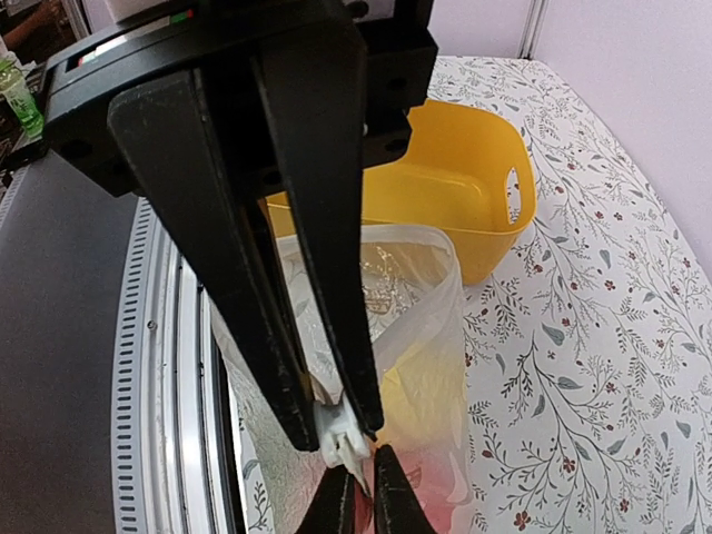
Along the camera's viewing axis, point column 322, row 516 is 6.1 centimeters out.
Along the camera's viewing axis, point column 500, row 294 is 42.0 centimeters out.
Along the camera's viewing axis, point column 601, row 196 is 51.4 centimeters out.
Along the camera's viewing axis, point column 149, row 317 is 39.9 centimeters out.
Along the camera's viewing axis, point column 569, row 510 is 28.3 centimeters out.
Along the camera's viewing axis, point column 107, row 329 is 38.8 centimeters out.
